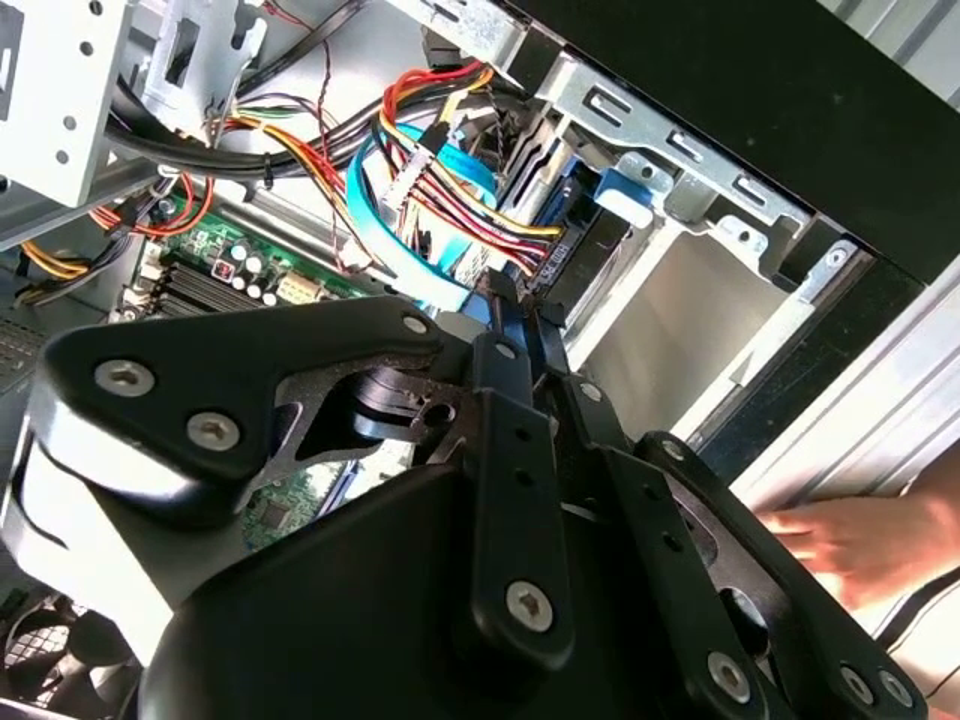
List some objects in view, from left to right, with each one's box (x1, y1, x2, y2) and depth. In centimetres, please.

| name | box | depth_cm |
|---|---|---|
| black cooling fan | [4, 597, 140, 720] | 32.8 |
| multicolored wire bundle | [16, 174, 213, 304] | 29.2 |
| black cable | [106, 78, 524, 182] | 25.8 |
| black cable | [111, 76, 170, 138] | 19.8 |
| green circuit board | [166, 213, 364, 298] | 32.6 |
| multicolored wire bundle | [225, 106, 363, 248] | 25.0 |
| black cable | [237, 0, 372, 99] | 29.4 |
| green circuit board | [242, 462, 344, 552] | 41.8 |
| blue flat cable | [346, 126, 495, 310] | 15.4 |
| multicolored wire bundle | [372, 63, 561, 274] | 16.7 |

